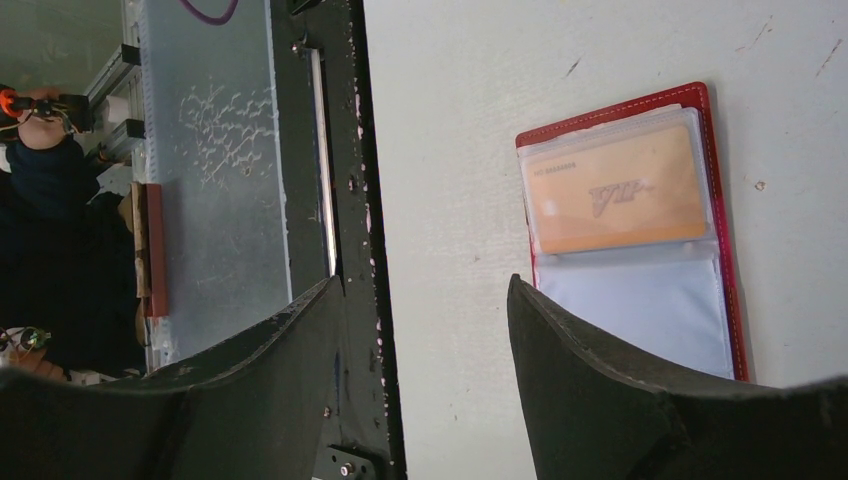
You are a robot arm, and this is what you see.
lateral gap from the jaws to the wallet ... 10.9cm to the right
remaining fingertip advance to the wallet ... 5.8cm
the gold card approach depth from the jaw tips ... 8.2cm
the gold card L/R of the jaws ... Right
